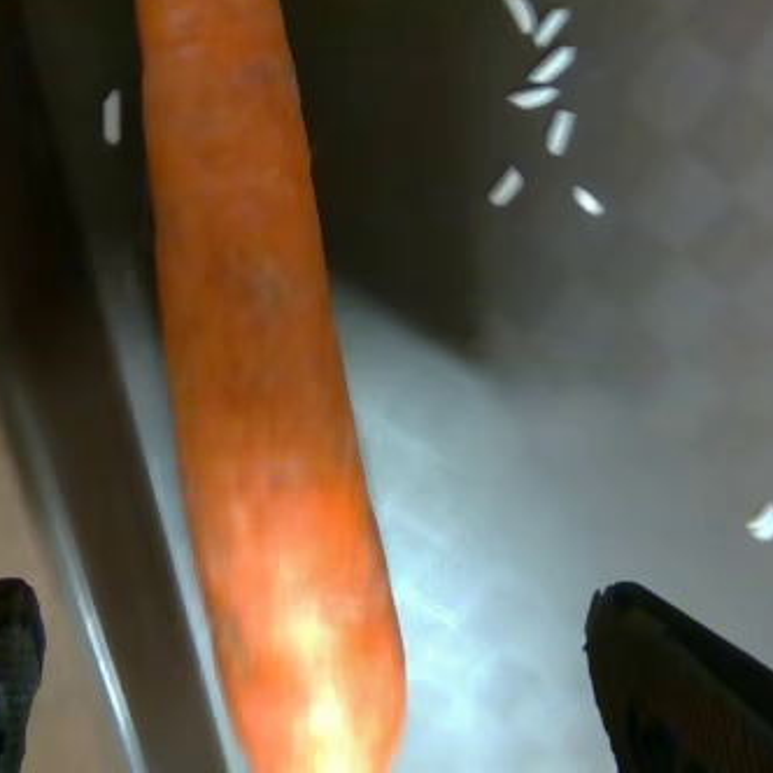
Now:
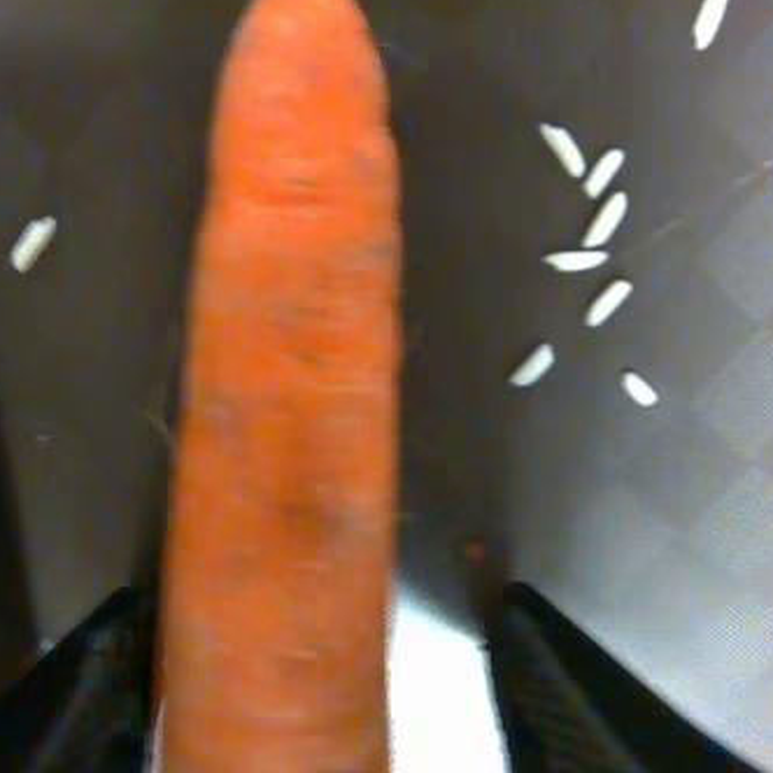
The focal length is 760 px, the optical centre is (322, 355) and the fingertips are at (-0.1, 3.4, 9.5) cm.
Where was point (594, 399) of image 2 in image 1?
[554, 211]
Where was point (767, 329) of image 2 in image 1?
[685, 147]
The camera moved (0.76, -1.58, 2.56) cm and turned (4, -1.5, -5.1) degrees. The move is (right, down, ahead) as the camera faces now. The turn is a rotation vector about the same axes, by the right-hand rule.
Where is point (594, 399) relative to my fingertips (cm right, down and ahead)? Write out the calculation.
Same point in image 1: (554, 211)
Lens distortion: small
Without the rotation = (554, 211) rotated by (-4, 1.5, 5.1) degrees = (583, 286)
Parallax in y = 286 - 399 = -113 px
Pixels from centre = 286 - 355 = -69 px
Depth = (focal length * move down - pixels from centre * move ahead) / parallax = (760 * (-1.58) - (-69) * 2.56) / (-113) = (-1200.8 - (-176.64)) / (-113) = -1024.16 / (-113) = 9.1 cm
Right of the camera = (x - centre x) * depth / focal length = (594 - 322) * 9.1 / 760 = 3.3 cm
Down from the camera = (y - centre y) * depth / focal length = (399 - 355) * 9.1 / 760 = 0.5 cm
From the fingertips = (right, down, depth) - fingertips = (3.3, 0.5, 9.1) - (-0.1, 3.4, 9.5) = (3.4, -2.9, -0.4) cm
Between the fingers? no
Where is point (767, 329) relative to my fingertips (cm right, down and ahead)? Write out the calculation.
Same point in image 1: (685, 147)
Lens distortion: small
Without the rotation = (685, 147) rotated by (-4, 1.5, 5.1) degrees = (719, 234)
Parallax in y = 234 - 329 = -95 px
Pixels from centre = 234 - 355 = -121 px
Depth = (focal length * move down - pixels from centre * move ahead) / parallax = (760 * (-1.58) - (-121) * 2.56) / (-95) = (-1200.8 - (-309.76)) / (-95) = -891.04 / (-95) = 9.4 cm
Right of the camera = (x - centre x) * depth / focal length = (767 - 322) * 9.4 / 760 = 5.5 cm
Down from the camera = (y - centre y) * depth / focal length = (329 - 355) * 9.4 / 760 = -0.3 cm
From the fingertips = (right, down, depth) - fingertips = (5.5, -0.3, 9.4) - (-0.1, 3.4, 9.5) = (5.6, -3.7, -0.1) cm
Between the fingers? no
